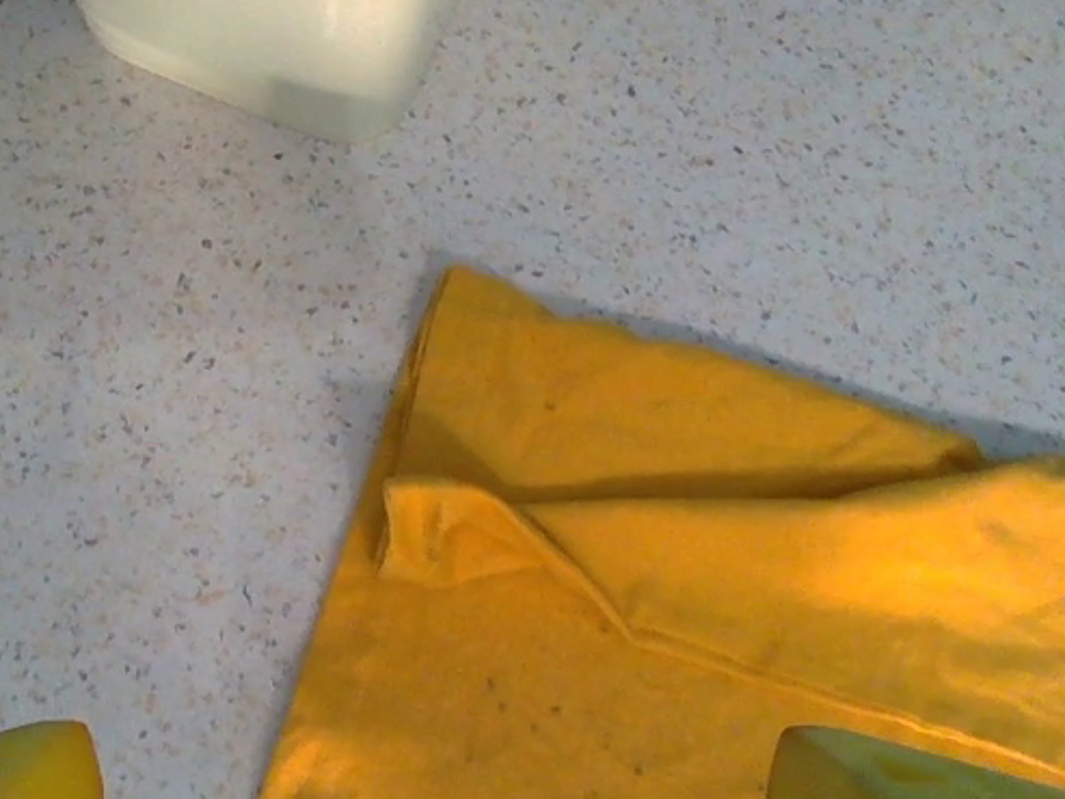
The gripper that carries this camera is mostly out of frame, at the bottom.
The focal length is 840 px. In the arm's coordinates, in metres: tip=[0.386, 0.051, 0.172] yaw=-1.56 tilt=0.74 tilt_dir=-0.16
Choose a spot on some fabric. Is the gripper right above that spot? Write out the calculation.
Fabric: at (631, 560)
Going straight down, the gripper lands at: (348, 718)
Error right in the image ≈ 0.086 m
Error up in the image ≈ 0.047 m
Image right, in the arm's axes = (cos(yaw), sin(yaw)) = (cos(-1.56), sin(-1.56)) = (0.011, -1.000)
Image up, in the arm's axes = (-sin(yaw), cos(yaw)) = (1.000, 0.011)
Move = error right · image right + error up · image up = 0.086 · (0.011, -1.000) + 0.047 · (1.000, 0.011) = (0.048, -0.085) m
Goal = tip + move = (0.386, 0.051) + (0.048, -0.085) = (0.434, -0.034) m
Distance to move = √(0.048² + (-0.085)²) = 0.098 m
Lined up (within 0.02 m)? 0.098 ≥ 0.02, so no
